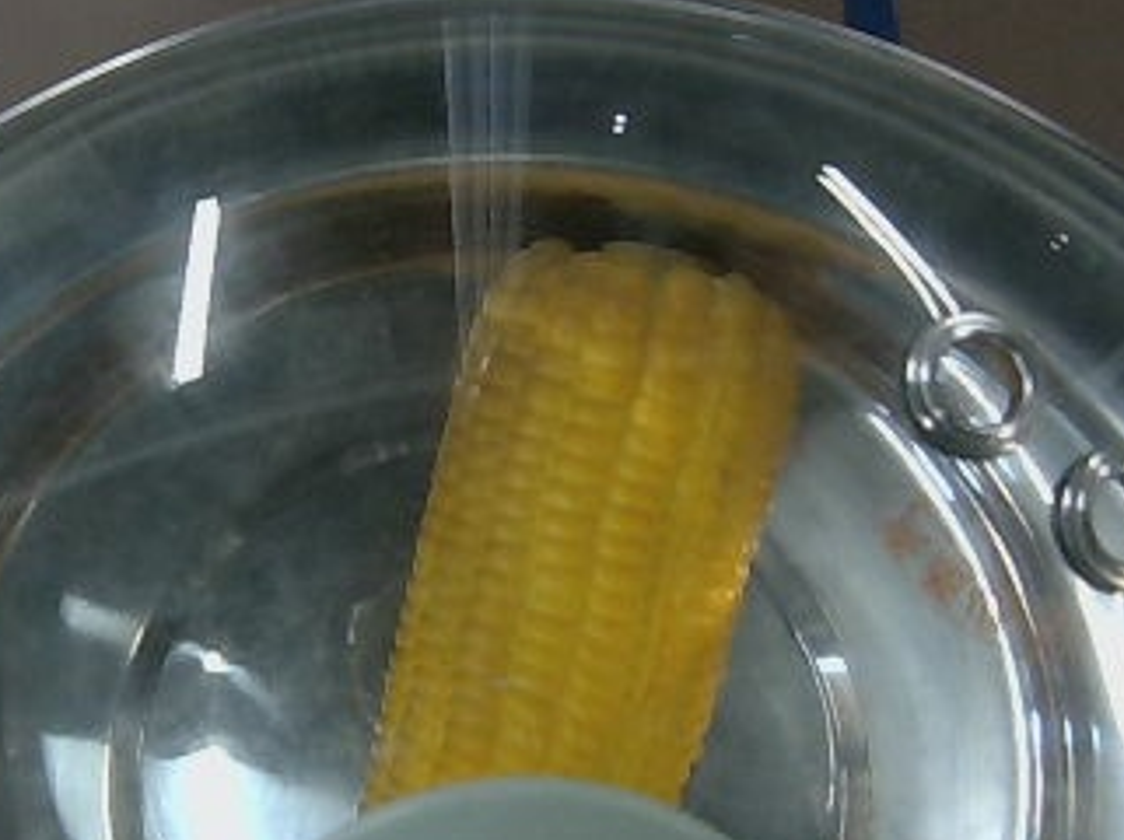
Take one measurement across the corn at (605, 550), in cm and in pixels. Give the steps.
Physical span ≈ 4.8 cm
Edge pixels: (429, 505), (741, 585)
Span in pixels = sqrt((741 - 429)^2 + (585 - 505)^2) = 322 px
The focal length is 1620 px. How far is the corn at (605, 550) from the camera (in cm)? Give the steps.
Depth = focal length * physical span / span in pixels = 1620 * 4.8 / 322 = 24.1 cm
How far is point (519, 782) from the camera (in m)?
0.17
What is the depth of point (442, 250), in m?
0.23
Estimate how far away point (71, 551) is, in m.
0.26
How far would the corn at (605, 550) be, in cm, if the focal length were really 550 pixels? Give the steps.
Depth = focal length * physical span / span in pixels = 550 * 4.8 / 322 = 8.2 cm
